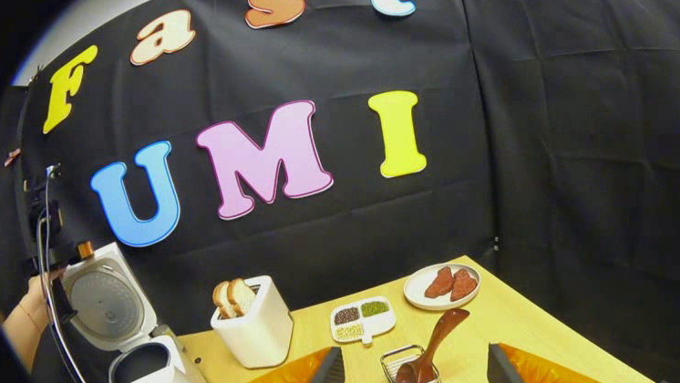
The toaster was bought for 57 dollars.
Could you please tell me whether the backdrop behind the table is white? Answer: No, it's black.
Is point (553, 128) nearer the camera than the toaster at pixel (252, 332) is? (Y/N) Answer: N
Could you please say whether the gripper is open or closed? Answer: The gripper is open, with its two orange fingers apart.
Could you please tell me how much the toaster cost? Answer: 57 dollars
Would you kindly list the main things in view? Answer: Toaster with bread, rice cooker, divided dish, plate of meat, wooden spoon, colourful letters
